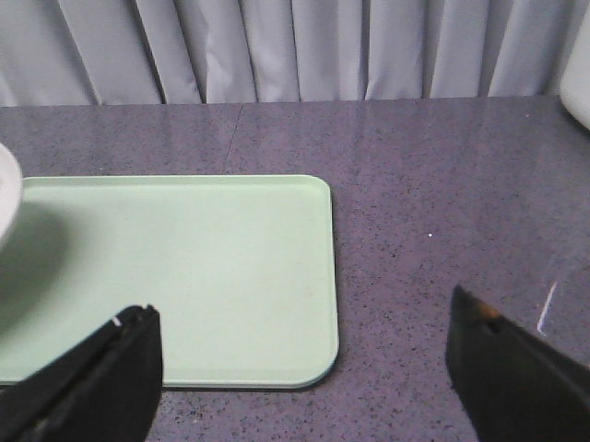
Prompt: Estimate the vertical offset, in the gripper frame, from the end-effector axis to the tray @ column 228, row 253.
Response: Move the gripper 0.118 m down.

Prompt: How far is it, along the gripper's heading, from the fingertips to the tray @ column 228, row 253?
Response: Approximately 0.289 m.

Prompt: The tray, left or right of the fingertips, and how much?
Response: About 0.066 m to the left, I think.

